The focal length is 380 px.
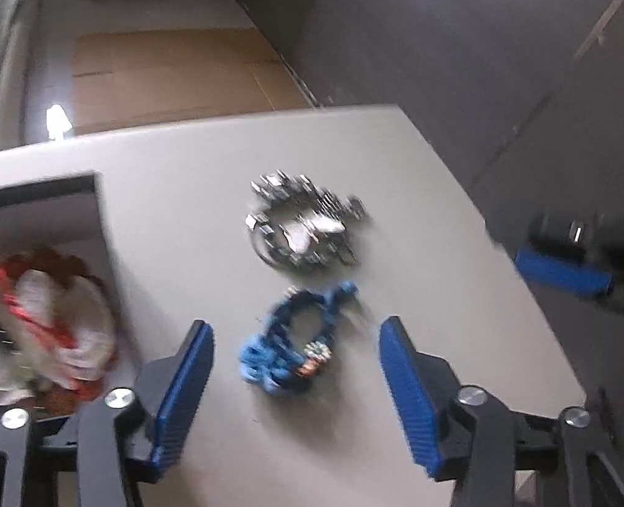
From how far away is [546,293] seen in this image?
646 mm

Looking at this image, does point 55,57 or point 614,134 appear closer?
point 614,134

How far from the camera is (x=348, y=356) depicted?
8.97 inches

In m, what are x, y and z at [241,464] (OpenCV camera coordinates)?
(-0.035, 0.111, 0.173)

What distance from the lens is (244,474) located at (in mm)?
171

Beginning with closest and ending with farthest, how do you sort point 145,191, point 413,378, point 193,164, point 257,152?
point 413,378 < point 145,191 < point 193,164 < point 257,152

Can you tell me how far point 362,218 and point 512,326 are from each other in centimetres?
15.9

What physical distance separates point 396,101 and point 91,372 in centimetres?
85.3

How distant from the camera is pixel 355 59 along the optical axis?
0.90 meters

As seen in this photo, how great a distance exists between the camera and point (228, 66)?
1069mm

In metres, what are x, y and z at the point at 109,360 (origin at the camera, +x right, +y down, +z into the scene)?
(-0.096, 0.053, 0.159)

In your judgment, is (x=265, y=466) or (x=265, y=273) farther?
(x=265, y=273)

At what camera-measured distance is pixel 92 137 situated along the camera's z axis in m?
0.24

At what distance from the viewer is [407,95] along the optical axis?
797mm

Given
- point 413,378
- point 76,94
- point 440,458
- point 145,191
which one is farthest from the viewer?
point 76,94

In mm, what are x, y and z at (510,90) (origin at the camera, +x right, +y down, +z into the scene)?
(372, -293, 585)

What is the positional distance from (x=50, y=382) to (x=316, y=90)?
3.580ft

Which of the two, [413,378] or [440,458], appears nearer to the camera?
[440,458]

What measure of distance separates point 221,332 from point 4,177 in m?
0.19

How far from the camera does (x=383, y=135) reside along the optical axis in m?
0.36

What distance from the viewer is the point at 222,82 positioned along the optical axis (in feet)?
3.33

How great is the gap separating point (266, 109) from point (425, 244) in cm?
84.7

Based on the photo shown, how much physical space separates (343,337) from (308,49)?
3.466 ft
